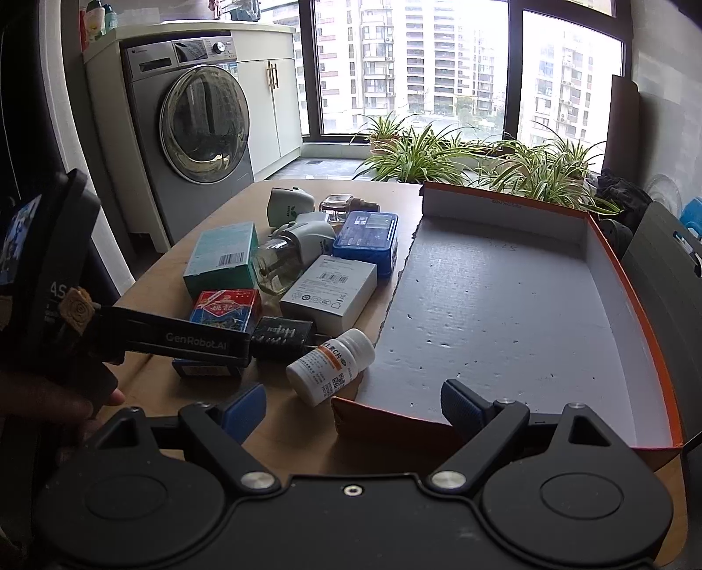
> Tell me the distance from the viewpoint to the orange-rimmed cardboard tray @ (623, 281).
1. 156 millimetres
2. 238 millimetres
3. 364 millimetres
2
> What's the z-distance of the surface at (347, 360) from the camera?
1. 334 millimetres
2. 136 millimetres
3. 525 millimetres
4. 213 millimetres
4
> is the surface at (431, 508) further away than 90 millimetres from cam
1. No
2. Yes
1
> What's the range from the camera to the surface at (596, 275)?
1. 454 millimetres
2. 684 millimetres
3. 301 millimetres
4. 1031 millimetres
3
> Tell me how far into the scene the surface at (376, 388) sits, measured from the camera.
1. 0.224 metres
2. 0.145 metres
1
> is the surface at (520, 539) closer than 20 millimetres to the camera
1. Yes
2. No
2
